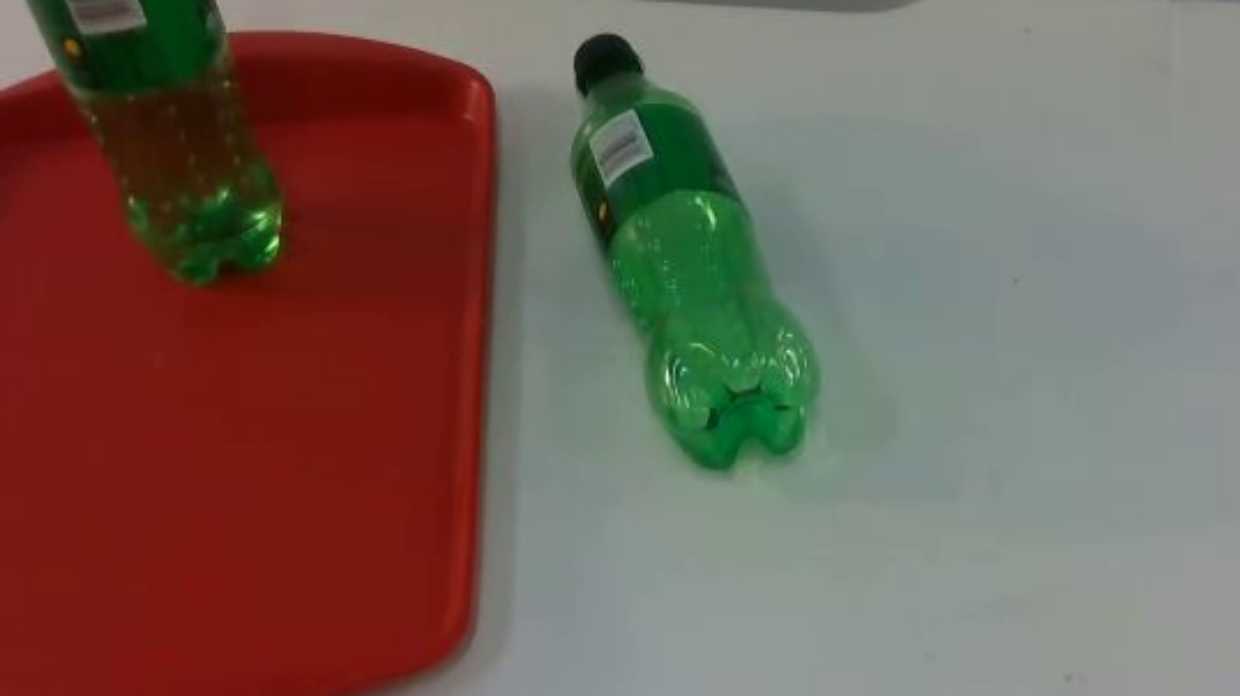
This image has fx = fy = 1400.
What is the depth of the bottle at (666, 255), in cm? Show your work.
Physical span ≈ 5.6 cm
Edges: (614, 280), (748, 217)
Apparent span = sqrt((748 - 614)^2 + (280 - 217)^2) = 148 px
Depth = focal length * physical span / apparent span = 1400 * 5.6 / 148 = 53.0 cm
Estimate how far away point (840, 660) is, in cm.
46.1
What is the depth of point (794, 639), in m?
0.47
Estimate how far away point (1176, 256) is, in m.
0.59
